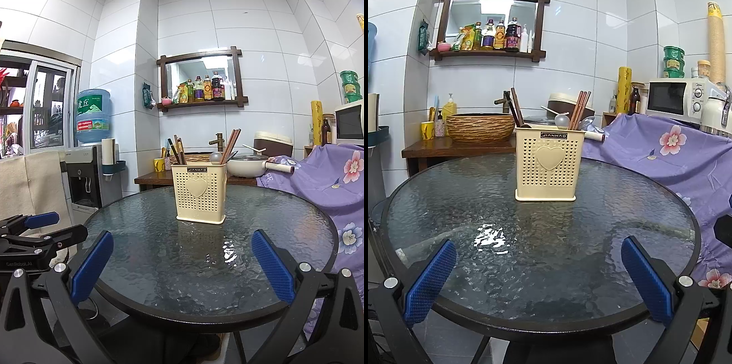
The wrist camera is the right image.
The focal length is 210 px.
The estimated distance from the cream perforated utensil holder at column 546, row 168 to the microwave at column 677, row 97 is 96 cm.
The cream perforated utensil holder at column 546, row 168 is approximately 13 cm in width.
